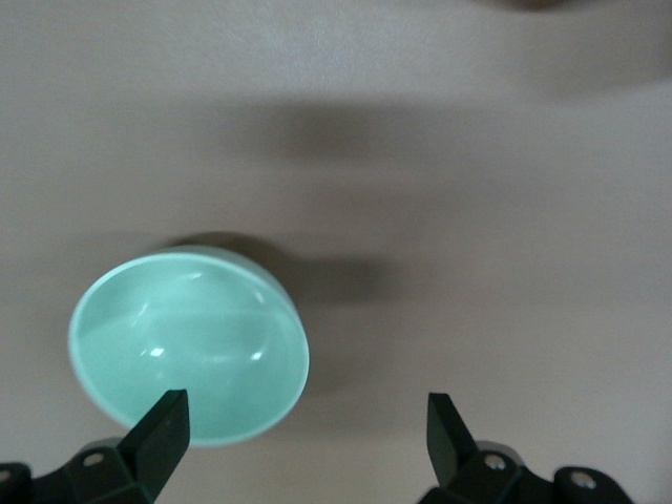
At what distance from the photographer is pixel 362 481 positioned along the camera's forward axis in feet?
1.156

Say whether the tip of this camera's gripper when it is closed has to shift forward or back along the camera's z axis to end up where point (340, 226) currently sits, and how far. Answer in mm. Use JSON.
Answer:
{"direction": "forward", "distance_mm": 96}

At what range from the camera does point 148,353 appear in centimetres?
27.3

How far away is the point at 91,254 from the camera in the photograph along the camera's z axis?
26.2cm

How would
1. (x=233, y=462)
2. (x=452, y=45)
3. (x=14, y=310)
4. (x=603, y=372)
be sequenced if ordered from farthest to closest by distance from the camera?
(x=233, y=462) > (x=603, y=372) > (x=14, y=310) > (x=452, y=45)

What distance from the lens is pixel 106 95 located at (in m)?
0.225

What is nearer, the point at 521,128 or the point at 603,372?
the point at 521,128

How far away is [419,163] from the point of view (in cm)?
24.6

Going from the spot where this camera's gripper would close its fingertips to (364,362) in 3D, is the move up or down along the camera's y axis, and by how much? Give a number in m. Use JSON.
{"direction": "down", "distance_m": 0.021}

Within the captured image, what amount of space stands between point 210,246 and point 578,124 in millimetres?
237

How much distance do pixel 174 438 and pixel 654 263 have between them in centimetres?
31.2

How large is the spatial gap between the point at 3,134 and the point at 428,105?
9.66 inches

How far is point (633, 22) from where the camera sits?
220 millimetres

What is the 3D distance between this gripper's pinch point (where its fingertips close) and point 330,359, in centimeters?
13.8

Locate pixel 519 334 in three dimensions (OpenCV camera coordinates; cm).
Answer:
(13.2, 5.9, 29.6)

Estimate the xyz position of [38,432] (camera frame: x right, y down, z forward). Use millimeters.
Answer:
(-239, 142, 320)

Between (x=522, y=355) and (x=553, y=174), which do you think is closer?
(x=553, y=174)

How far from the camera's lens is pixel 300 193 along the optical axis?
0.251 m

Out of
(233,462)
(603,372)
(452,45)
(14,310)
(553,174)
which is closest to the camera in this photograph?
(452,45)

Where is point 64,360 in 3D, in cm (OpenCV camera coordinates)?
(-20.0, 7.8, 29.4)

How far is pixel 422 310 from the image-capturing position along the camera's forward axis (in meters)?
0.286

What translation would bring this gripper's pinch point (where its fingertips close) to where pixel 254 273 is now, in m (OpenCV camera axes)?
(-0.035, -0.049, 0.058)

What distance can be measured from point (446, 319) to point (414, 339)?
28mm

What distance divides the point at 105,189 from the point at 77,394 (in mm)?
168

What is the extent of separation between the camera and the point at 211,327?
0.919 ft

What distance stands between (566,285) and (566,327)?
0.117 feet

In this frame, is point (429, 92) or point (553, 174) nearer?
point (429, 92)
